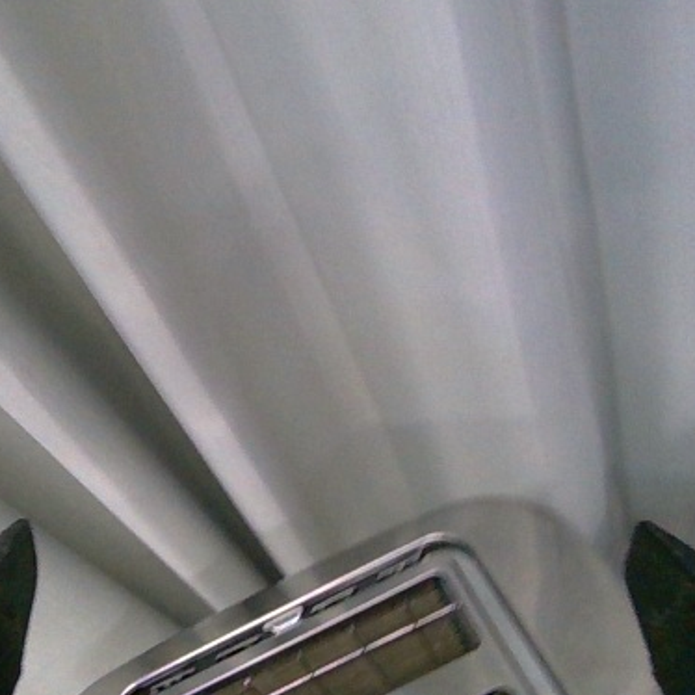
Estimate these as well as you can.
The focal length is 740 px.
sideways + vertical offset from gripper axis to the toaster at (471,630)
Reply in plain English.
Translate 2.9 inches to the right and 6.1 inches down.
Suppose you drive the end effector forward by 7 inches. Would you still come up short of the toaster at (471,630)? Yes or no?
No.
